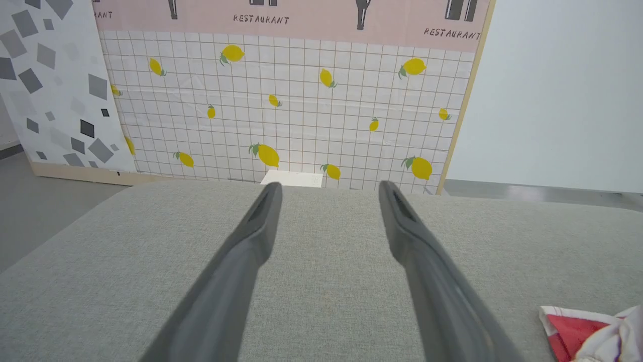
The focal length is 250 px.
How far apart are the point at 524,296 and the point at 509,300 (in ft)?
0.067

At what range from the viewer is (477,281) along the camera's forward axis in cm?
26.0

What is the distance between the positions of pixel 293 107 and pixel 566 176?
1188 millimetres

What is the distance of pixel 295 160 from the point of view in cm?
89.5

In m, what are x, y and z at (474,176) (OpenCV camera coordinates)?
(0.669, 0.016, 1.049)

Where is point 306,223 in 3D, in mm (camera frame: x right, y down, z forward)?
(-16, 70, 338)

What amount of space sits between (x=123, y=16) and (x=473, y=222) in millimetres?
1045

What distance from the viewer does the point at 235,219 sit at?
0.340 meters

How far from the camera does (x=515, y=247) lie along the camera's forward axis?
313 millimetres

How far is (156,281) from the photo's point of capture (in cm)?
24.7

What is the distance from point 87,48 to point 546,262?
1230mm

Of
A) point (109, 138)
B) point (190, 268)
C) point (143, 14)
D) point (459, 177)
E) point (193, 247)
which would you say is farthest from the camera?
point (459, 177)

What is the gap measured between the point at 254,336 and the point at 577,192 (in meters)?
1.471

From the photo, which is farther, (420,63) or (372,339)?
(420,63)

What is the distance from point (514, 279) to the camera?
266 mm

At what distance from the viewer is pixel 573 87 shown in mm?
868

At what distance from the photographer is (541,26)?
79.5 centimetres

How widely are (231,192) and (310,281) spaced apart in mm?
220

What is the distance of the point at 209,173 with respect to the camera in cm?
94.5

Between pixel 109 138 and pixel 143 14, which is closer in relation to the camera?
pixel 143 14

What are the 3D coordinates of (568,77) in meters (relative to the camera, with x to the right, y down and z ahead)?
(0.914, -0.345, 0.855)

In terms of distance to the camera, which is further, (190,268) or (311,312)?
(190,268)

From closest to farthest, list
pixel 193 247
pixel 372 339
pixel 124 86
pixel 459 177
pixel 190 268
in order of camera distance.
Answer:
pixel 372 339 < pixel 190 268 < pixel 193 247 < pixel 124 86 < pixel 459 177
